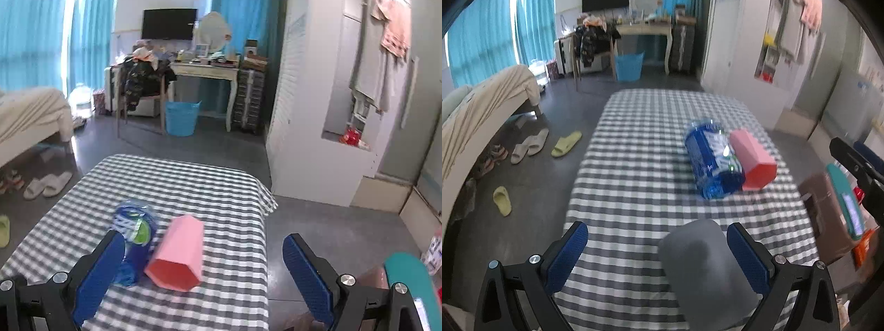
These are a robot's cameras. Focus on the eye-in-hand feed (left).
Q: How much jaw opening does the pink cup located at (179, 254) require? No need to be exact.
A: around 0.06 metres
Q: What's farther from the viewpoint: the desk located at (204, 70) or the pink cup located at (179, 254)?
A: the desk
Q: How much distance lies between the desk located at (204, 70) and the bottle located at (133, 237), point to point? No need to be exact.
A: around 2.19 metres
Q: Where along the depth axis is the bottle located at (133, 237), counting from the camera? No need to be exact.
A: around 0.24 metres
